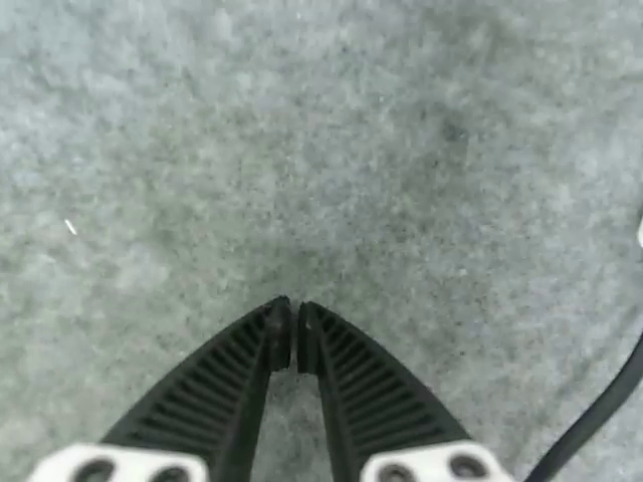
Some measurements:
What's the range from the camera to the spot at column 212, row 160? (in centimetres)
~11.9 cm.
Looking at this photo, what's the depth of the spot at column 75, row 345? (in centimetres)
~11.7 cm.
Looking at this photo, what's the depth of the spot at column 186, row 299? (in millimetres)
~120 mm.
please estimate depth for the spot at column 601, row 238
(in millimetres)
~130 mm.
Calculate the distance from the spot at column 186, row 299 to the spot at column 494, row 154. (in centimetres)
~9.2 cm.
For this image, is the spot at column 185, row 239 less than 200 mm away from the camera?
Yes.
